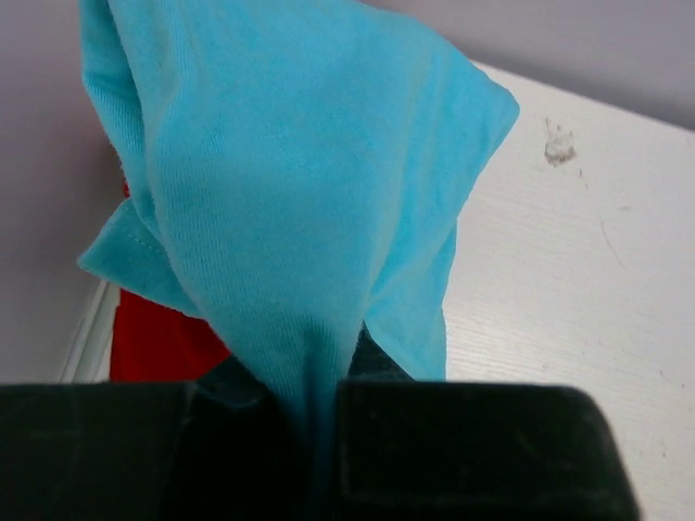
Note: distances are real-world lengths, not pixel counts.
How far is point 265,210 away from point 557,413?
86 mm

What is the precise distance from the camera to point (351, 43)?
15.2 cm

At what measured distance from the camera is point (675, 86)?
1.026 feet

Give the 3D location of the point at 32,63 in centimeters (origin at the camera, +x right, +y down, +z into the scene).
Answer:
(-14.7, -9.6, 20.1)

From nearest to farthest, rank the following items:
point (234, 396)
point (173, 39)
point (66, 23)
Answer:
point (234, 396)
point (173, 39)
point (66, 23)

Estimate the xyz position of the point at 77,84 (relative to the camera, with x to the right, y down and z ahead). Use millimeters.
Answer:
(-146, -101, 236)

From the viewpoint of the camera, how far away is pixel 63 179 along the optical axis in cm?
24.8

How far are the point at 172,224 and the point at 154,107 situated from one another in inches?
1.42

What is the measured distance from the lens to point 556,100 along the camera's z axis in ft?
1.111

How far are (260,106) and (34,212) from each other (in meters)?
0.181

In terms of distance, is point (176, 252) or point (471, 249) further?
point (471, 249)

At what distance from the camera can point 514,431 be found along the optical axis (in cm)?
3.2

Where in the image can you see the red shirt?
[163, 345]

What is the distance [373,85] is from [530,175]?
9.04 inches

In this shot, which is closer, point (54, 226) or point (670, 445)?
point (54, 226)

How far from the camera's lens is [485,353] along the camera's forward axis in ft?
1.037

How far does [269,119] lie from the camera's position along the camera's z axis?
0.406 ft

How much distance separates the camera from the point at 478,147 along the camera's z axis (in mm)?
191

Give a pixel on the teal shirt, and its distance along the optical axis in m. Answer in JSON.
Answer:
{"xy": [293, 163], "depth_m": 0.119}
